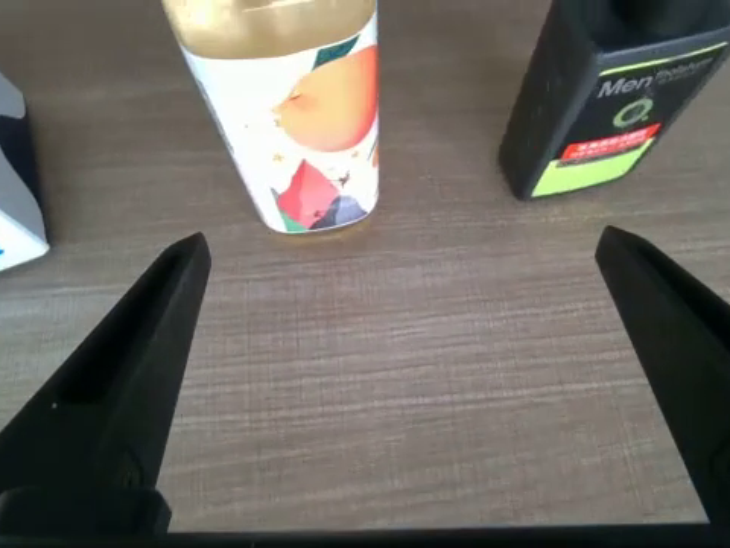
If I'm looking through this camera, how far away is pixel <31, 177> (centimetres)? Tell me briefly. Answer: The depth of pixel <31, 177> is 25.9 cm.
Looking at this photo, would you say pixel <677, 81> is nearer to the camera than pixel <146, 363>? True or false? Answer: False
How far away from the viewer does pixel <689, 428> sit (centimetres)? Answer in a sentence. Answer: Relative to the camera, pixel <689, 428> sits at a depth of 8.5 cm.
From the camera, how far is pixel <630, 104> (centimetres)? Tell me briefly. Answer: The depth at pixel <630, 104> is 20.4 cm.
Tell me how far it is between pixel <146, 363> and pixel <677, 81>. Use centimetres. Tell me briefly. Answer: The distance separating pixel <146, 363> and pixel <677, 81> is roughly 21.8 cm.
Is pixel <206, 329> more distant from the camera than 35 cm? True or false? Answer: False
